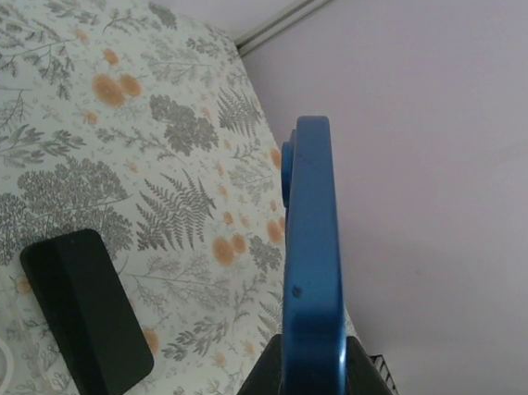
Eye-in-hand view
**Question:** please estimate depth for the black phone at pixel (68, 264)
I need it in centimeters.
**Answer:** 33.8 cm

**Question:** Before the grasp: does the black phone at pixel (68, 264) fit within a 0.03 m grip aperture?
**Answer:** no

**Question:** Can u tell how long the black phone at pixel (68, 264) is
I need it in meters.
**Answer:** 0.146 m

